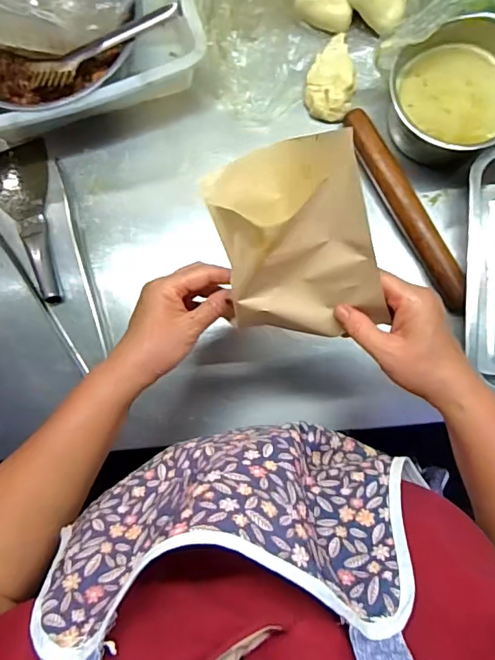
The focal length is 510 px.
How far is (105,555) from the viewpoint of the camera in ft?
0.942

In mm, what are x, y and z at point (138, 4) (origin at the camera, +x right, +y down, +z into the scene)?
(-125, -375, 583)

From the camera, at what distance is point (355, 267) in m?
0.393

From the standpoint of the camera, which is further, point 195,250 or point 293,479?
point 195,250

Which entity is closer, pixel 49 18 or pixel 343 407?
pixel 49 18

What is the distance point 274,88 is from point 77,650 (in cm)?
60.4

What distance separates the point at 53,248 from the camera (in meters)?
0.641

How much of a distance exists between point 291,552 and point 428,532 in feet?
0.409

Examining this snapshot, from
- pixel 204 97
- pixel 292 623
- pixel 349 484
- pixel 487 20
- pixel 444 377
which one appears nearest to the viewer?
pixel 292 623

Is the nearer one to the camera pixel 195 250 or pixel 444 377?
pixel 444 377

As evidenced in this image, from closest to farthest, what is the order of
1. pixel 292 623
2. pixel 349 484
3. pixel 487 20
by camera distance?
pixel 292 623 < pixel 349 484 < pixel 487 20

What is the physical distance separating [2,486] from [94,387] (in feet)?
0.325

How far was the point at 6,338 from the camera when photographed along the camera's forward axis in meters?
0.642

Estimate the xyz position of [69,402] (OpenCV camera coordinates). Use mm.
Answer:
(-145, 59, 413)

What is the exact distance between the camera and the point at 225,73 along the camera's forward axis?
2.103ft

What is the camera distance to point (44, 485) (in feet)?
1.278

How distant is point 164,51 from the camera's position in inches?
25.93

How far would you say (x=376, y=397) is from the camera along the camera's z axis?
28.86 inches

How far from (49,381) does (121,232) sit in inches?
8.12

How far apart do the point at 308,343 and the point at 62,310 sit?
1.036 ft

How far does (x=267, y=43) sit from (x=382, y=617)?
2.127 feet

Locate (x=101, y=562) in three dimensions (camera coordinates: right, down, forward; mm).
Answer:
(-82, 130, 282)

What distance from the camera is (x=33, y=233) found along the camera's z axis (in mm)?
637
